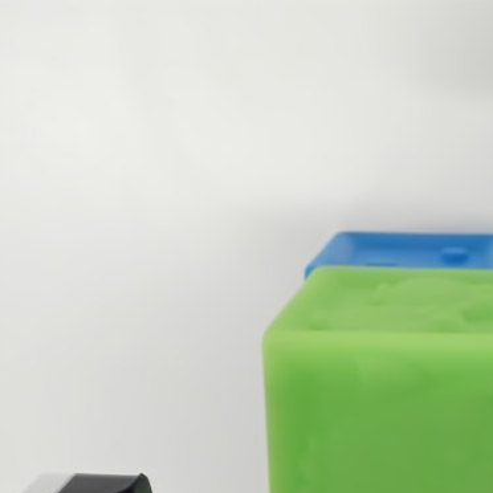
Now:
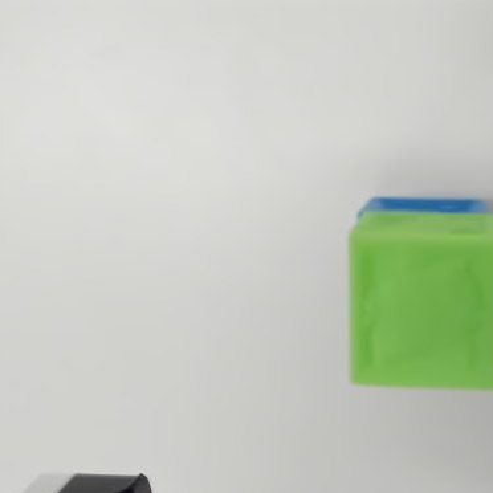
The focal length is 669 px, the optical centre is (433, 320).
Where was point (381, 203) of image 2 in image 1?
[349, 243]
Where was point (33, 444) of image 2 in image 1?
out of view
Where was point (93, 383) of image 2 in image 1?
out of view
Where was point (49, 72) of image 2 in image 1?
out of view
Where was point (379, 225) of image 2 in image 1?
[329, 309]
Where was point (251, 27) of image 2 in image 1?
out of view
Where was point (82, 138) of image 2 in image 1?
out of view
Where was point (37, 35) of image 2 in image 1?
out of view
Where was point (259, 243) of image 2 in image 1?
[174, 303]
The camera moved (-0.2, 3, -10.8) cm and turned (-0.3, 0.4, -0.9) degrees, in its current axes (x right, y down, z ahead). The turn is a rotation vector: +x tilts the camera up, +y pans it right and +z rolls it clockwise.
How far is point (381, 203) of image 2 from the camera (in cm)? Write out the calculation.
Match in image 1: (349, 243)
Lens distortion: small
Corrected for the turn = (349, 243) rotated by (0.3, -0.4, 0.9) degrees = (345, 238)
Shift in x = 345 - 381 = -36 px
Pixels from centre = 345 - 433 = -88 px
Depth = (focal length × move right - pixels from centre × move ahead) / shift = (669 × (-0.2) - (-88) × (-10.8)) / (-36) = (-133.8 - 950.4) / (-36) = -1084.2 / (-36) = 30.1 cm
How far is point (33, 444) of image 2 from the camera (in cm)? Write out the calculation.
Match in image 1: out of view, so can't triangulate
Depth by eye ≈ 35.9 cm
